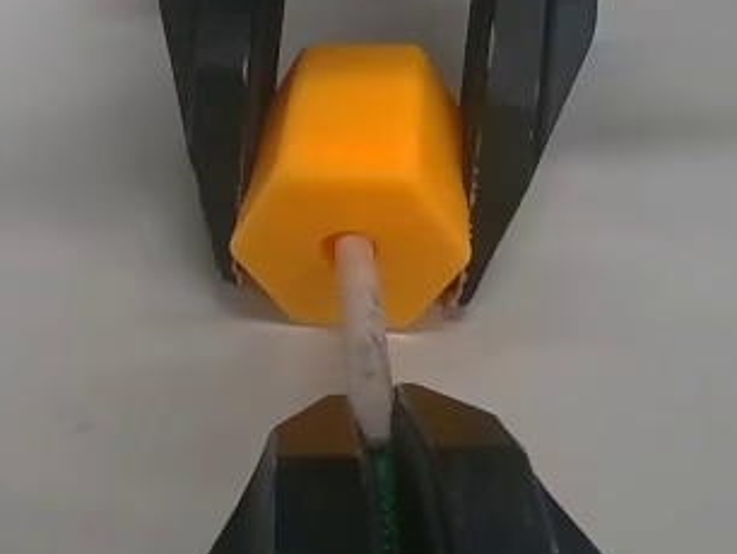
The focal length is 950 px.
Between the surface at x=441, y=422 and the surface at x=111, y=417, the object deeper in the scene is the surface at x=111, y=417.
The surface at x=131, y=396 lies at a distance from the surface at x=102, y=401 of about 0.004m.
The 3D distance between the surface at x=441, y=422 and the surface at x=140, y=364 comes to 0.057m.
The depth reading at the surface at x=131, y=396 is 0.122m.
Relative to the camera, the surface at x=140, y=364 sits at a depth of 0.126m.
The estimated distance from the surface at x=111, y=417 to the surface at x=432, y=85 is 0.064m.
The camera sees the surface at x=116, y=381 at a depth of 0.124m.
